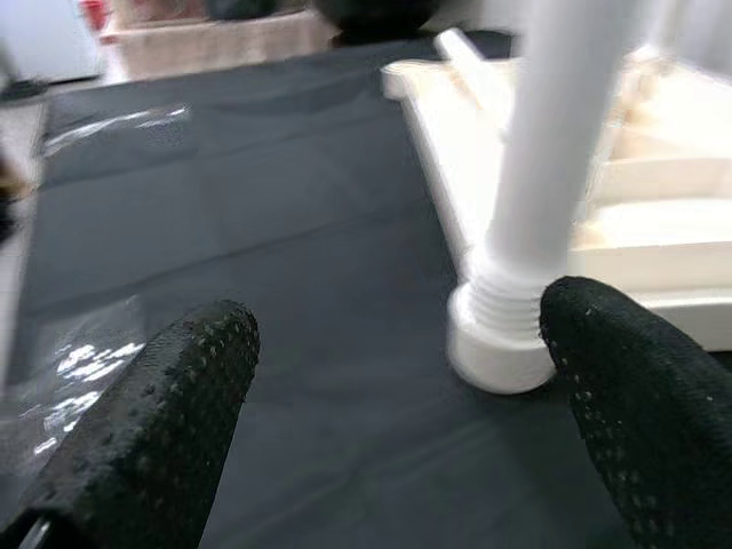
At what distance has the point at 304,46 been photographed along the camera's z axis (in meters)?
1.24

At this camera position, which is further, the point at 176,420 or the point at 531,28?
the point at 531,28

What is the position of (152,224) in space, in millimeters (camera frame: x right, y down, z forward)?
(-171, -39, 362)

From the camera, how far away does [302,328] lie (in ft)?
0.89

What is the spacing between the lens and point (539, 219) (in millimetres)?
187

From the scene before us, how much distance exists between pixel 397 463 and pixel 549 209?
0.13 meters

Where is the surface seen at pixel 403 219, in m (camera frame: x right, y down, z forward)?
(0.024, -0.043, 0.363)

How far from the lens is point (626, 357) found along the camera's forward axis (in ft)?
0.24

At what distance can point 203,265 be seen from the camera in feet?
1.05

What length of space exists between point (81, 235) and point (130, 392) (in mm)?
350

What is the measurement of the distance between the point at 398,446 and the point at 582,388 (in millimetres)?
142

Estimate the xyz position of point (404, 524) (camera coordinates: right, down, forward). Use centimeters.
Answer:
(1.3, 10.0, 18.6)

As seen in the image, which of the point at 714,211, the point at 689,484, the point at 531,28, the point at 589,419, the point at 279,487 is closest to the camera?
the point at 689,484

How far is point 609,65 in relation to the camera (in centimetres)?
15.4

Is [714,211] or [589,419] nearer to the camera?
[589,419]

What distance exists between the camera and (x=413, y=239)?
342 mm

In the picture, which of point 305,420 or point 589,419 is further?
point 305,420

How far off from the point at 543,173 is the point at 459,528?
14.2cm

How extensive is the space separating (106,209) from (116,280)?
0.10 metres

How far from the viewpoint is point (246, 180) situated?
16.45 inches

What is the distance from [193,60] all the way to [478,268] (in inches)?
47.45

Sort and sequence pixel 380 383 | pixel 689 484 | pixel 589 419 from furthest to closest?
1. pixel 380 383
2. pixel 589 419
3. pixel 689 484

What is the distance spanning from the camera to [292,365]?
0.25 meters
